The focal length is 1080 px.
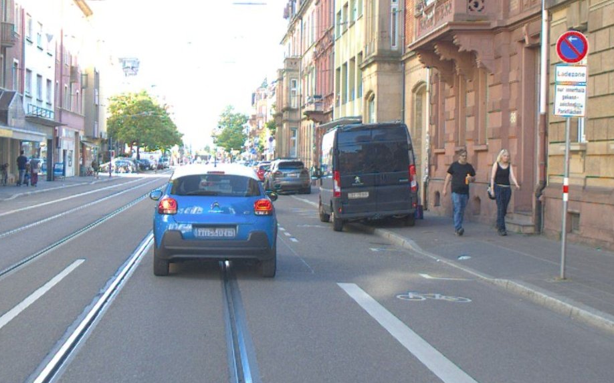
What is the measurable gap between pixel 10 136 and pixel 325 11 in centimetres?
2395

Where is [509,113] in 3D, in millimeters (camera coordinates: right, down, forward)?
(4733, -1753, 25653)

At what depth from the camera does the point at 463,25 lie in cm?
2598

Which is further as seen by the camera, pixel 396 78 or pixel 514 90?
pixel 396 78

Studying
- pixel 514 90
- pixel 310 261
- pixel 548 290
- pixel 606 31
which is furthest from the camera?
pixel 514 90

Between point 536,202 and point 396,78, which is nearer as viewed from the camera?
point 536,202

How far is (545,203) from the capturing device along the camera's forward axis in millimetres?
22643

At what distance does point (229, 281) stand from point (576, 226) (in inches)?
368

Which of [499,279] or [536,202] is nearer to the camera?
[499,279]

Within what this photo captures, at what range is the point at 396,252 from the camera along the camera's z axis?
66.1 feet

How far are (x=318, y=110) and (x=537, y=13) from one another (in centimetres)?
4175

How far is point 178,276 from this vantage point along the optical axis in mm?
14623

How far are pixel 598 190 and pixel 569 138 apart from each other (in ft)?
7.04

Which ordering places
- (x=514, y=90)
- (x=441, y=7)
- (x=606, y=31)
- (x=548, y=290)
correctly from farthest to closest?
1. (x=441, y=7)
2. (x=514, y=90)
3. (x=606, y=31)
4. (x=548, y=290)

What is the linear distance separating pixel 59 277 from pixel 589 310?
6671 millimetres

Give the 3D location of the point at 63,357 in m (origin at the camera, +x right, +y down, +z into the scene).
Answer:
(-1.95, 1.27, 8.57)

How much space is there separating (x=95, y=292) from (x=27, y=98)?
52819 mm

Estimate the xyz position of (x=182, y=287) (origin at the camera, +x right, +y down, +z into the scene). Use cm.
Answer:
(-154, 113, 1332)

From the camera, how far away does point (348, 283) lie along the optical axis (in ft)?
47.0

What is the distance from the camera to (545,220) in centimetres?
2256

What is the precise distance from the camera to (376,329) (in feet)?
34.2

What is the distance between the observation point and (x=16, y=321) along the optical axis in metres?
10.1

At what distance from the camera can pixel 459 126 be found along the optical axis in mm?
30405
